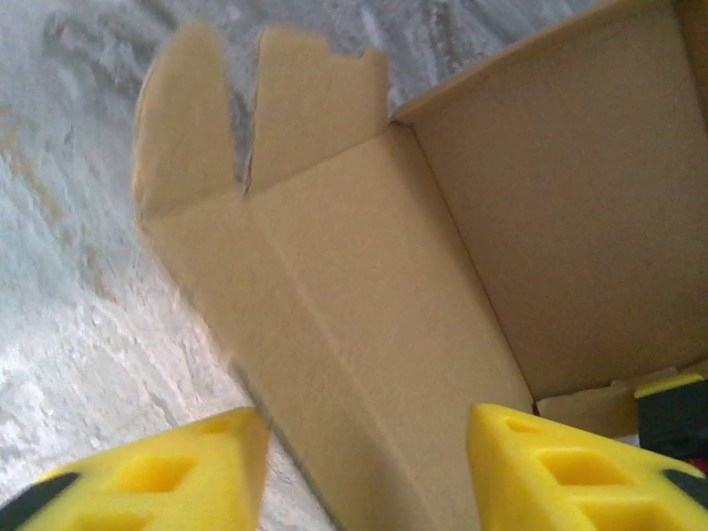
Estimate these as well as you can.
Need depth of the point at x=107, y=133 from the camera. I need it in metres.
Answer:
0.25 metres
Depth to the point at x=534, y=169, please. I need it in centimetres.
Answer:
24 centimetres
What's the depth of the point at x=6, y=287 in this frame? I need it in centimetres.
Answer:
22 centimetres
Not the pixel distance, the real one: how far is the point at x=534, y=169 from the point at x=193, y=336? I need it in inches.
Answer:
9 inches
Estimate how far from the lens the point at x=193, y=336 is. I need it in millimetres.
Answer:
268 millimetres
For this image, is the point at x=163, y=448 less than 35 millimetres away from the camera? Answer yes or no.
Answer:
no
